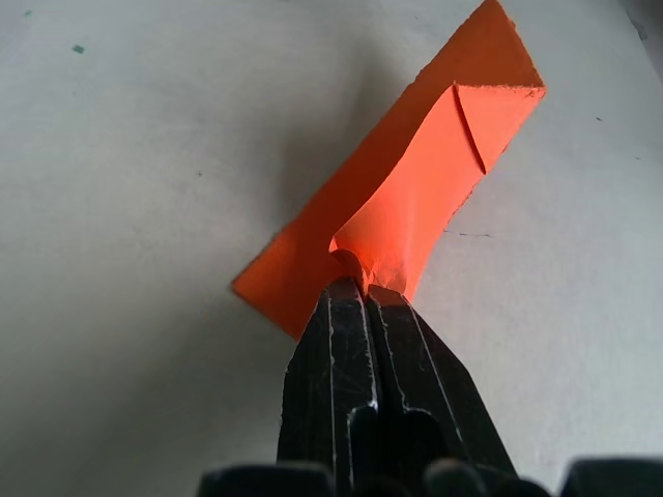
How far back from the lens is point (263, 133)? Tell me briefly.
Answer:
12.3 centimeters, roughly.
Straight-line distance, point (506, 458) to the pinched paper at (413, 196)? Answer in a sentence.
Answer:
I'd say 6.9 centimeters.
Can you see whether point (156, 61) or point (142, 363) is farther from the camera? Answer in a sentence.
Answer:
The farther one is point (156, 61).
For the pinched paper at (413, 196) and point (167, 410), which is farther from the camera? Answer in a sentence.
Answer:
The pinched paper at (413, 196) is further.
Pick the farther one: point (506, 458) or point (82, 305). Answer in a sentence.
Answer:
Point (82, 305), it's more distant.
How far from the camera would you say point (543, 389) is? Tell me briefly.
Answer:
Looks like 11.8 centimeters.
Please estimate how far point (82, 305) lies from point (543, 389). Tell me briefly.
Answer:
~12.3 centimeters
